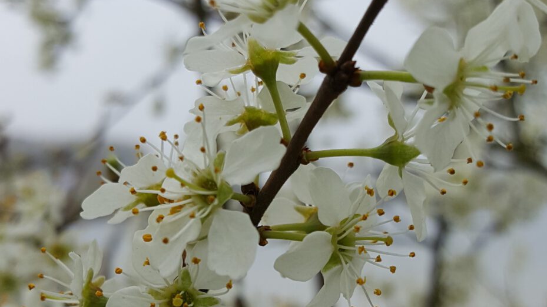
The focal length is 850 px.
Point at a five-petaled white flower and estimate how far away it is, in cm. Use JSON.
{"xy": [192, 198], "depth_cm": 11.2}
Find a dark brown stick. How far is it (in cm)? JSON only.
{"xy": [335, 79], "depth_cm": 10.8}
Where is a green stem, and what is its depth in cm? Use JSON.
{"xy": [339, 153], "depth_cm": 11.4}
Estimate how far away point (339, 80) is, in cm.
10.8
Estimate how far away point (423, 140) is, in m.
0.107
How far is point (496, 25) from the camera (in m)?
0.108
